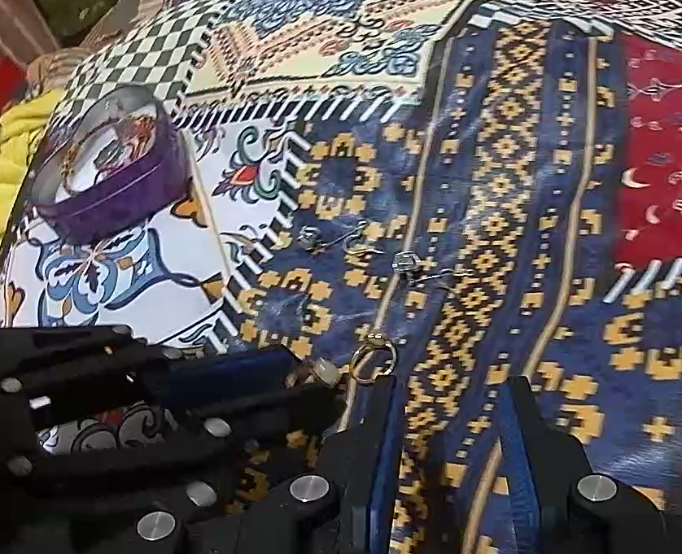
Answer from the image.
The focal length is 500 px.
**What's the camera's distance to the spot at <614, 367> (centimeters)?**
12.0 centimeters

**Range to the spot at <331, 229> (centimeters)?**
22.9 centimeters

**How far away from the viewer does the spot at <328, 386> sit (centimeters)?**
17.5 centimeters

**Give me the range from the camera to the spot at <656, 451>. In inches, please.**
3.7 inches

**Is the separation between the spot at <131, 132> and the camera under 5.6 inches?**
No

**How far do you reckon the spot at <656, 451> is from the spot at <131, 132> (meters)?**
0.298 meters

